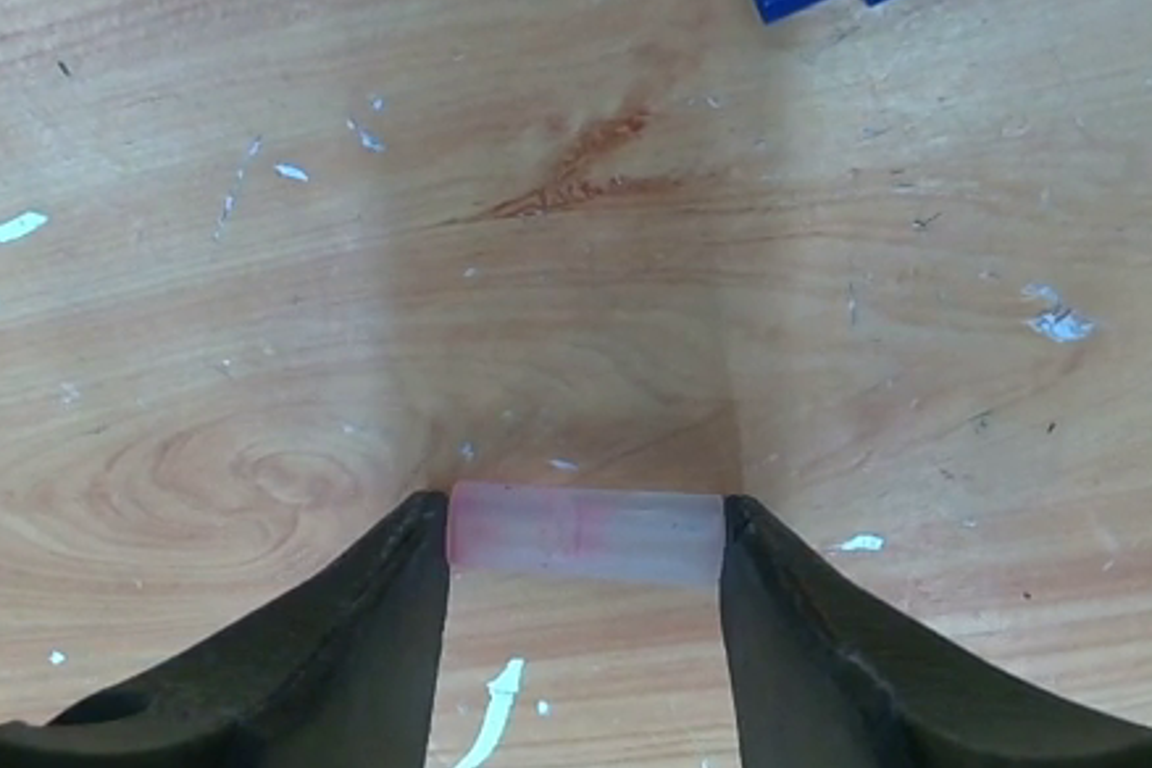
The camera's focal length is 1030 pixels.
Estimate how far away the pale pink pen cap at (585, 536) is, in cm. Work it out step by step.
Physical size ≈ 1.2 cm
Edge pixels: (583, 576), (589, 489)
Size in the image = sqrt((589 - 583)^2 + (576 - 489)^2) = 87 px
Distance = focal length * physical size / size in the image = 1030 * 1.2 / 87 = 14.2 cm
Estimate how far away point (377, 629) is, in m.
0.097
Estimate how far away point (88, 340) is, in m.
0.140
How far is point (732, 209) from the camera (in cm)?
12.8
